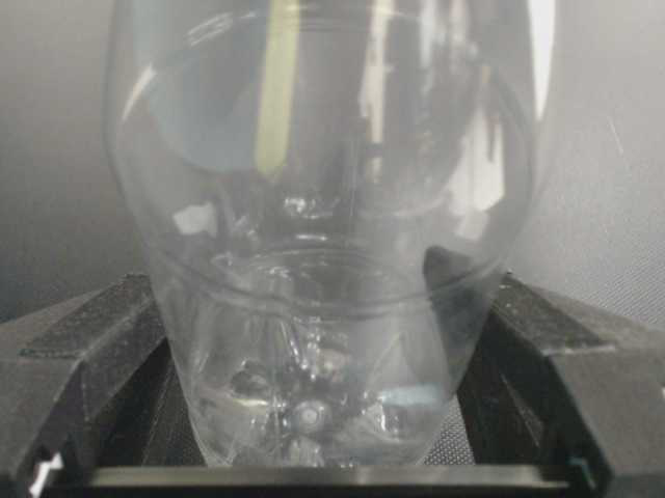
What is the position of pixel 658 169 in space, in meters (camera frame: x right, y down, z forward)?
(0.096, -0.021, 0.188)

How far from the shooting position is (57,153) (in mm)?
181

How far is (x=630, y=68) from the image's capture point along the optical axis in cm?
21.1

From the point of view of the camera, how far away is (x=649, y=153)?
19.1 cm

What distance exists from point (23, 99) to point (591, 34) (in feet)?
0.595

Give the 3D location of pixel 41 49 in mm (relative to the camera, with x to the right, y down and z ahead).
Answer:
(-87, -61, 205)

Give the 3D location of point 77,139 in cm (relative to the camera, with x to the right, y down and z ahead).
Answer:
(-6.8, -3.0, 18.5)

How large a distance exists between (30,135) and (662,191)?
0.177 m

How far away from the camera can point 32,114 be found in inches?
7.42

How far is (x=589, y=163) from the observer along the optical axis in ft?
0.626

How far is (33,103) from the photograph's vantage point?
0.191 m

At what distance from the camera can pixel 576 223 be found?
0.179 m

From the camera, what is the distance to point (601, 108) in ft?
0.664

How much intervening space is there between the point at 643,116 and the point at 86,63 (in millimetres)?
171

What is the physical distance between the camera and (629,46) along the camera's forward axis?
0.709 feet
